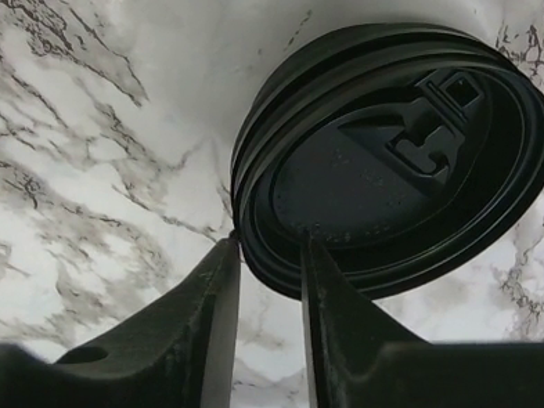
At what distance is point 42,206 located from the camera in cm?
17.9

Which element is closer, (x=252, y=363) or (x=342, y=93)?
(x=342, y=93)

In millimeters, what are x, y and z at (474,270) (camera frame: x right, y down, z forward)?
(89, 29, 237)

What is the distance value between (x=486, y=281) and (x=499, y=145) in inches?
4.04

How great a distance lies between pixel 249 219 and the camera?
15.7 cm

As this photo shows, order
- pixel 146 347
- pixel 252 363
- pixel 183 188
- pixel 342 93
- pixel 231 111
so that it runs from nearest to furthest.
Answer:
1. pixel 146 347
2. pixel 342 93
3. pixel 231 111
4. pixel 183 188
5. pixel 252 363

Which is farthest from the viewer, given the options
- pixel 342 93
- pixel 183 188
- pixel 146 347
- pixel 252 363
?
pixel 252 363

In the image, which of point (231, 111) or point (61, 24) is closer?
point (61, 24)

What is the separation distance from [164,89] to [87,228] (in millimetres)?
64

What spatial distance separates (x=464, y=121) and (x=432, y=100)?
1.5 cm

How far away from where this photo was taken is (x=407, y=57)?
133mm

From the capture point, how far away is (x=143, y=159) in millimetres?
170

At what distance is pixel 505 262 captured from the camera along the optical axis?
23.6cm

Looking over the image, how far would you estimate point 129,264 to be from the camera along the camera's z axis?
0.674ft

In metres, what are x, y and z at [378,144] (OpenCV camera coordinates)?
(0.031, -0.017, 0.157)

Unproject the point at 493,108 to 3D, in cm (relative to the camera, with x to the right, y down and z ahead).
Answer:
(6.4, -2.8, 15.4)

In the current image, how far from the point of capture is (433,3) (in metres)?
0.14

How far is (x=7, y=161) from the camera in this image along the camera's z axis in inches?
6.47

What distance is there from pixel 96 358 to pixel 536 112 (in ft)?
0.43

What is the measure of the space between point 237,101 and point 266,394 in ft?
0.62

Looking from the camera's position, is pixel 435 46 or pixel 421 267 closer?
pixel 435 46

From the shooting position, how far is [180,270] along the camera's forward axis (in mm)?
211

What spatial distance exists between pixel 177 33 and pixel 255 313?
13.5 cm
